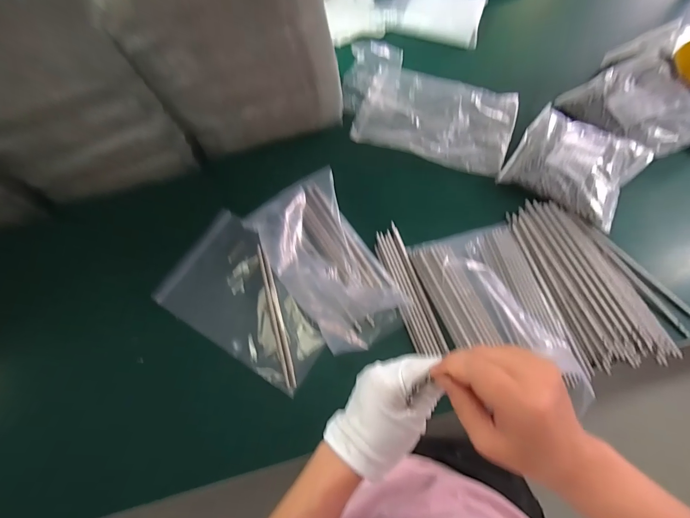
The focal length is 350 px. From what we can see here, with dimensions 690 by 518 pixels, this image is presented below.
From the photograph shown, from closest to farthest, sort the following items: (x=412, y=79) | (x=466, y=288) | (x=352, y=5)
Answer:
(x=466, y=288)
(x=412, y=79)
(x=352, y=5)

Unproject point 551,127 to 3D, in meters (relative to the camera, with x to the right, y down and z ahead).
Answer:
(0.379, -0.241, 0.639)

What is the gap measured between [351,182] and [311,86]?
0.583ft

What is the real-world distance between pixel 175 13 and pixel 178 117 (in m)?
0.177

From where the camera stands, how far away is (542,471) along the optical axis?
0.753 feet

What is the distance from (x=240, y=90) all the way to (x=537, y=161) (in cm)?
52.0

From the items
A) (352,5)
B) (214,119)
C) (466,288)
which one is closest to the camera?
(466,288)

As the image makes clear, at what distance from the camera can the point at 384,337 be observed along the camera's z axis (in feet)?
1.797

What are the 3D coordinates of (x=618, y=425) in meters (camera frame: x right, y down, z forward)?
(1.178, 0.715, 1.500)

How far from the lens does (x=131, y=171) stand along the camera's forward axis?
2.191 feet

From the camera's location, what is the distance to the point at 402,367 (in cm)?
30.4

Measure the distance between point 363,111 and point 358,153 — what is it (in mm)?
107

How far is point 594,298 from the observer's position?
53.4 cm

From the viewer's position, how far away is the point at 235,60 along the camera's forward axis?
52.7 cm

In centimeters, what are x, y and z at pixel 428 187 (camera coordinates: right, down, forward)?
(16.1, -13.9, 67.4)

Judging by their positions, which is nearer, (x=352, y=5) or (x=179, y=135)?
(x=179, y=135)

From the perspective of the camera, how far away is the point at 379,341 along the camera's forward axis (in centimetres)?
54.7

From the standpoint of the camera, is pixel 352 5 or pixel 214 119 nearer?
pixel 214 119

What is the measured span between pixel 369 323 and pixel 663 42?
75.2 centimetres

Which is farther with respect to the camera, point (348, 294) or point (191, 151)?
point (191, 151)

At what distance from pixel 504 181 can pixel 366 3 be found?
0.547 metres

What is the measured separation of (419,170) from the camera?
666 millimetres

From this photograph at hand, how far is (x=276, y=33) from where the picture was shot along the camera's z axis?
19.58 inches
